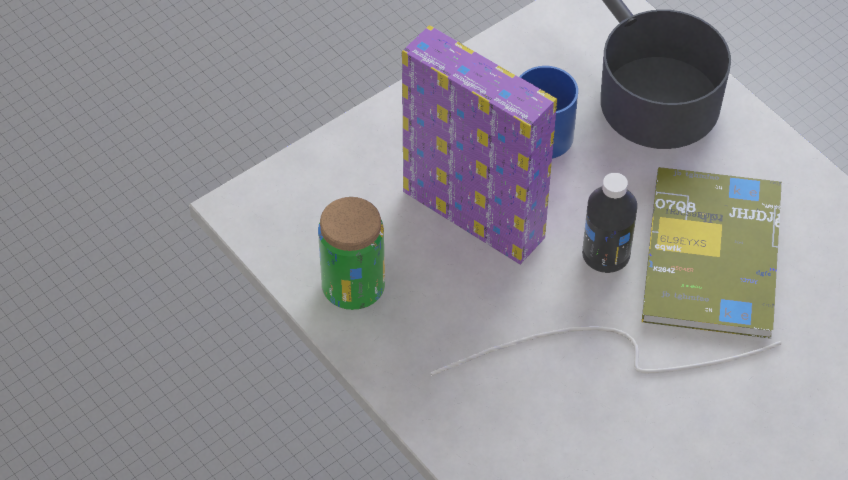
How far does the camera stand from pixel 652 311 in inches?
99.17

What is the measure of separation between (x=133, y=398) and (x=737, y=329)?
1.16 metres

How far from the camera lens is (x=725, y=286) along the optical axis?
100.08 inches

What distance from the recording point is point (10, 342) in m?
3.34

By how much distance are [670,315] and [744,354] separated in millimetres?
104

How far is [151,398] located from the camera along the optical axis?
128.88 inches

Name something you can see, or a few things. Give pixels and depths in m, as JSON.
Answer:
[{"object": "bottle", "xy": [609, 225], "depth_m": 2.495}, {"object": "pot", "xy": [663, 76], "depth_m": 2.769}]

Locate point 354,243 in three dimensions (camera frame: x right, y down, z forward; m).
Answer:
(-0.084, 0.004, 2.429)

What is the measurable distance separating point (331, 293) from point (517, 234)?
0.25 meters

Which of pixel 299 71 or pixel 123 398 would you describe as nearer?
pixel 123 398

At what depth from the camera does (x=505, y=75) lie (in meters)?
2.40

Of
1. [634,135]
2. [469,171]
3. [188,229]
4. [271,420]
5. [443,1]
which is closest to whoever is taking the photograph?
[469,171]

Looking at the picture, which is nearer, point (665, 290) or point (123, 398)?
point (665, 290)

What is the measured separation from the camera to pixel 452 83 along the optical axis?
2.40 metres

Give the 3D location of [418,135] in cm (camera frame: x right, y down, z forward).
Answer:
(-0.7, -13.2, 253.3)

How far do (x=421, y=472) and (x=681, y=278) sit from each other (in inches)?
16.64

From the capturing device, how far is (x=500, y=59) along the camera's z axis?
2792mm

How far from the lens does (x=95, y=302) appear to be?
133.32 inches
